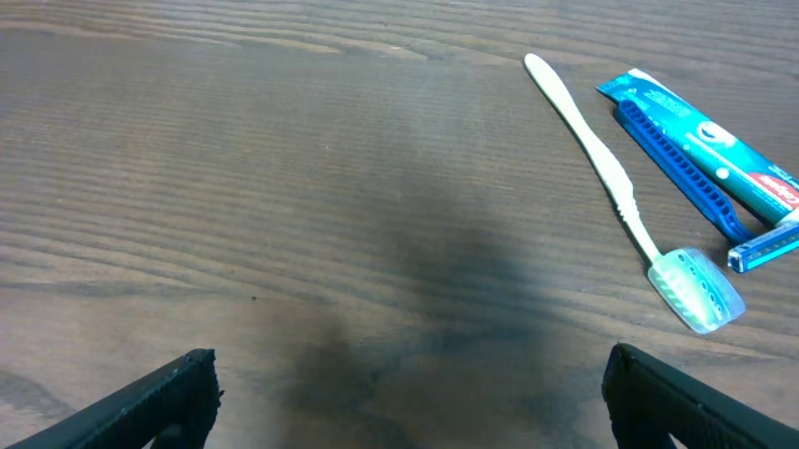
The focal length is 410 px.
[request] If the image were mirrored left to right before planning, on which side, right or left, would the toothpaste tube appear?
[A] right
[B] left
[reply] [B]
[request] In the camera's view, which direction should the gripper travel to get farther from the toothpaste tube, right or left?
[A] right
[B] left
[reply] [B]
